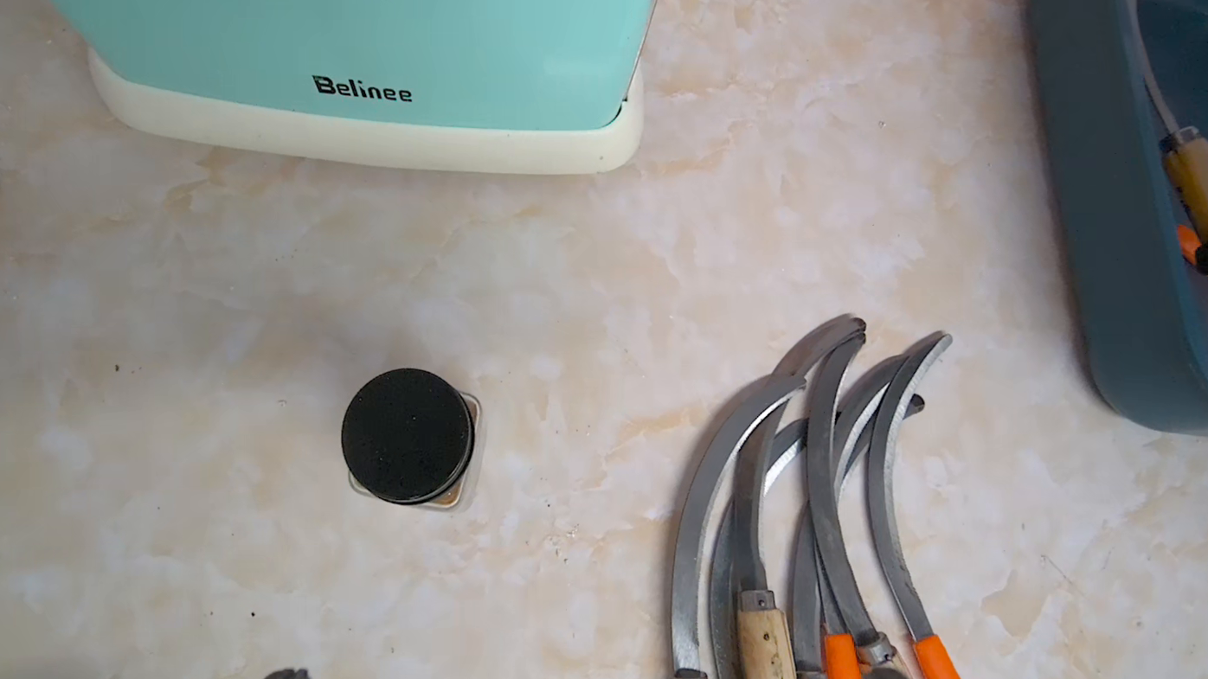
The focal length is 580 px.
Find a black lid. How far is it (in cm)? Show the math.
Position in the image: (406, 433)
Endpoints: (355, 397), (459, 475)
Size in the image = √((459 − 355)² + (475 − 397)²) = 130 px
Real size ≈ 4.2 cm
Distance from the camera = focal length × real size ÷ size in the image = 580 × 4.2 ÷ 130 = 18.7 cm
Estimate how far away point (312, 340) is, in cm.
29.5
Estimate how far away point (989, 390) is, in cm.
34.9
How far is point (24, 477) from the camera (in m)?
0.262
